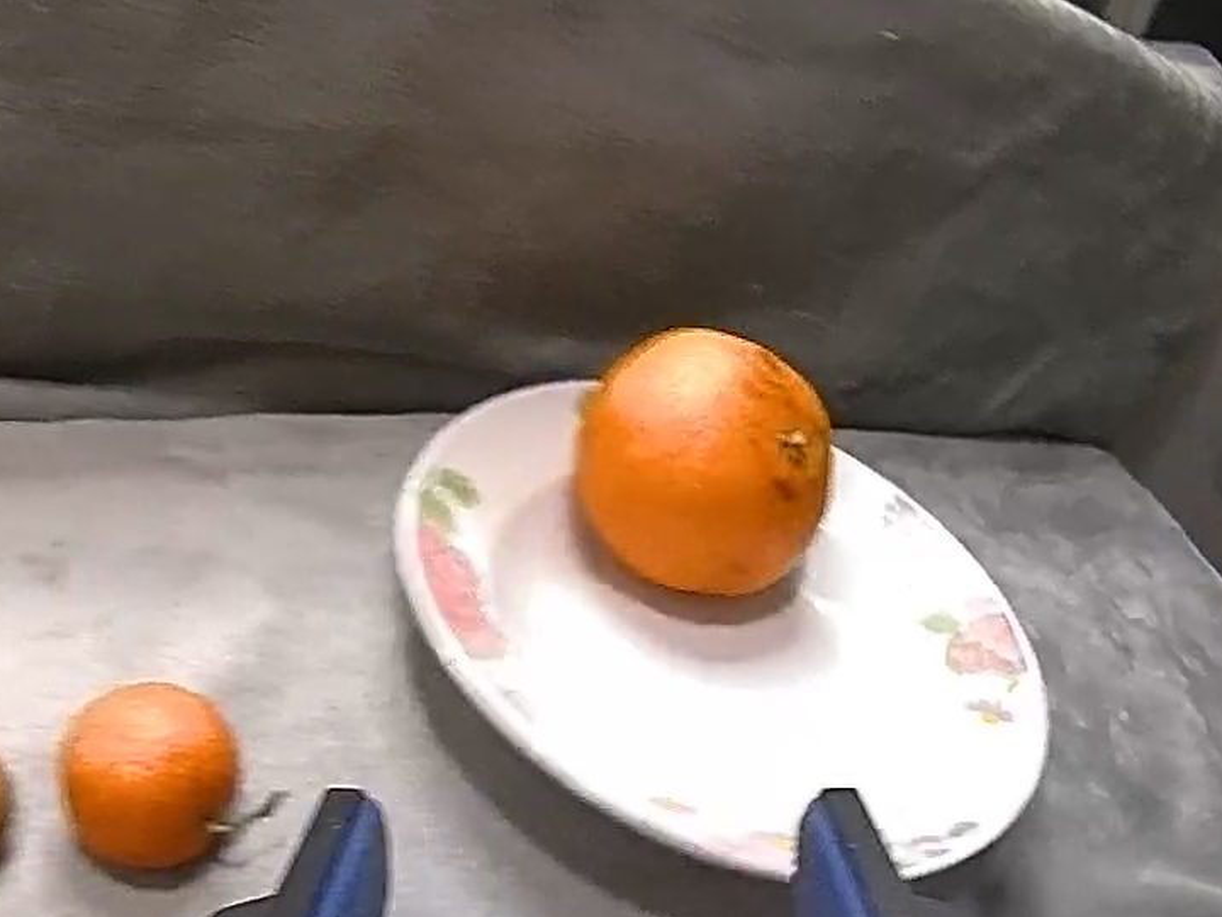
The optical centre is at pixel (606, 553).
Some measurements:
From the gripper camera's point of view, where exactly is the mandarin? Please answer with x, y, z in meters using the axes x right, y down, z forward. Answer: (-0.081, 0.042, 0.174)
